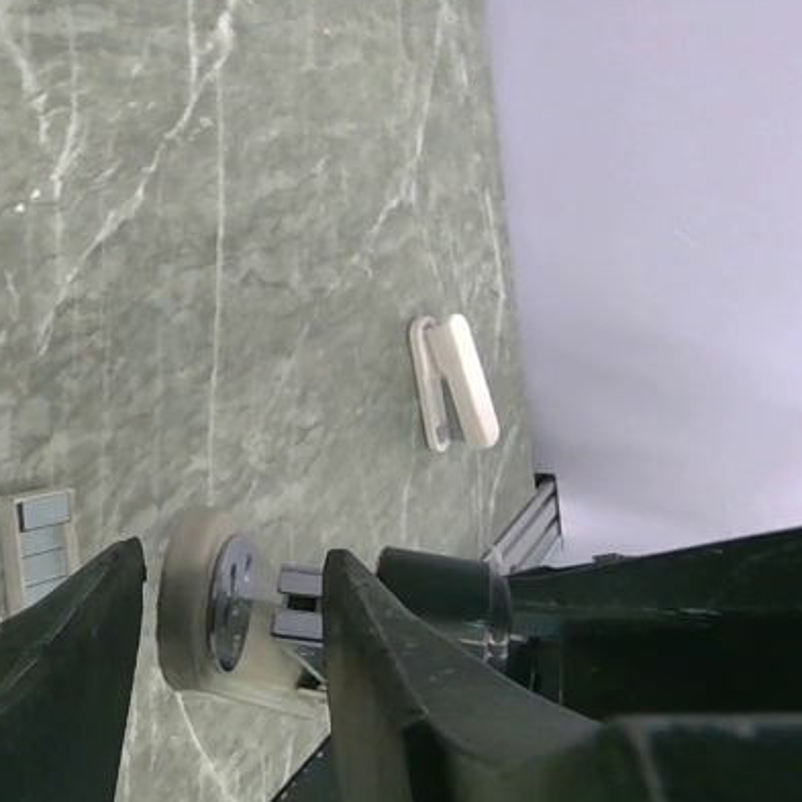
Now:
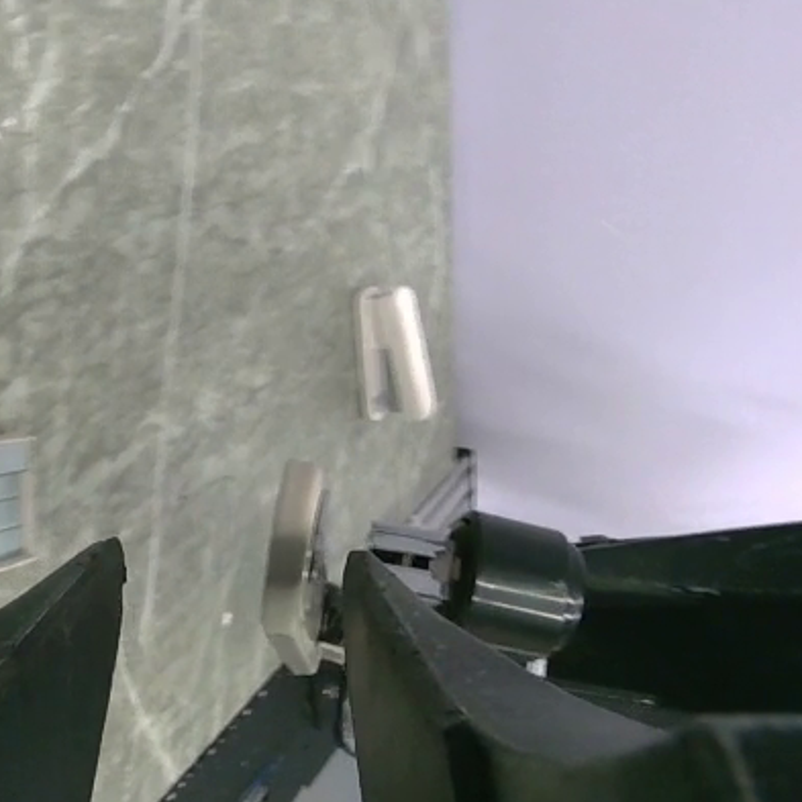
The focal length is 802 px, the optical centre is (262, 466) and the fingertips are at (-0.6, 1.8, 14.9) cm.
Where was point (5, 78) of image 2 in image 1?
[29, 154]
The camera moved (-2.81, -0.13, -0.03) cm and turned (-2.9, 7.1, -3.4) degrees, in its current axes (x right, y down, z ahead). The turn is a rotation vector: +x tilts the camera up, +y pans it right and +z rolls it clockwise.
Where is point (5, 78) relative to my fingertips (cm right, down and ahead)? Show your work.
In image 1: (29, 154)
Lens distortion: small
Corrected for the turn = (29, 154) rotated by (2.9, -7.1, 3.4) degrees = (-68, 74)
Disparity in x = -68 - 5 = -73 px
Pixels from centre = -68 - 262 = -330 px
Depth = (focal length * move right - pixels from centre * move ahead) / disparity = (802 * (-2.81) - (-330) * (-0.03)) / (-73) = (-2253.62 - 9.9) / (-73) = -2263.52 / (-73) = 31.0 cm
Right of the camera ~ -10.1 cm
Down from the camera ~ -15.2 cm
Offset = (right, down, depth) - fingertips = (-10.1, -15.2, 31.0) - (-0.6, 1.8, 14.9) = (-9.5, -17.0, 16.1) cm
Would the fingertips close on that exact spot? no
